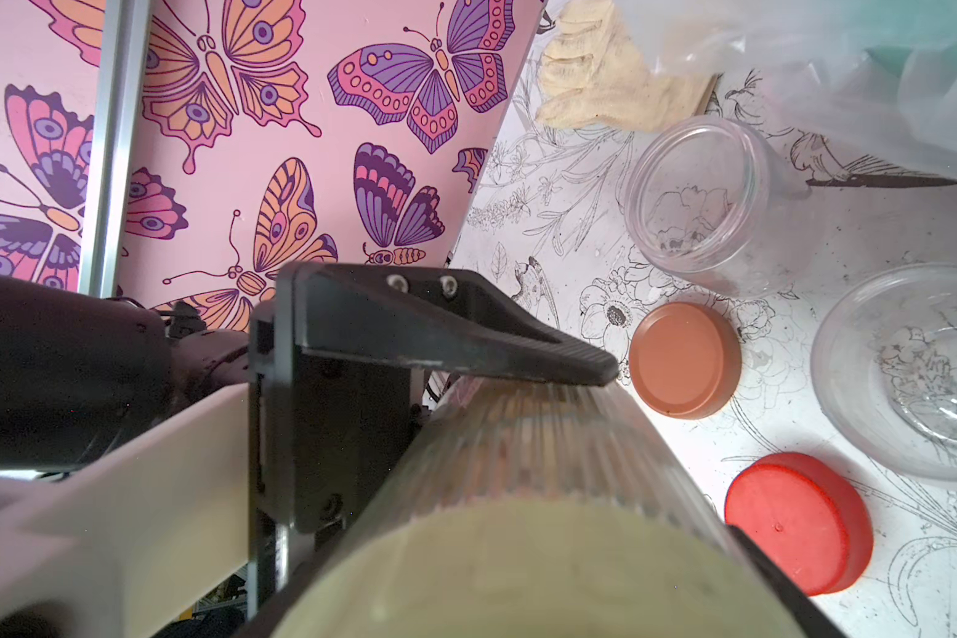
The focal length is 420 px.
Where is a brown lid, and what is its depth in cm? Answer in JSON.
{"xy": [683, 353], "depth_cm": 30.8}
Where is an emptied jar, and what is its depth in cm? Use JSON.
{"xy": [724, 223], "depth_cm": 20.8}
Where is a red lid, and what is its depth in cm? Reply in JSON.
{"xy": [794, 505], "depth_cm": 23.2}
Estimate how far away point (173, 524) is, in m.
0.099
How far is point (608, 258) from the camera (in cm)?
40.1
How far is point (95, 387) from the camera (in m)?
0.134
